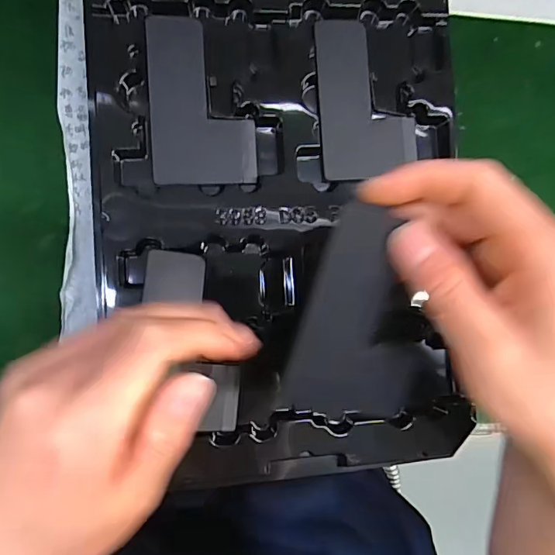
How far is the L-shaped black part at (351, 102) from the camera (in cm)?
28.0
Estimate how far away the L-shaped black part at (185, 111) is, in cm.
26.6
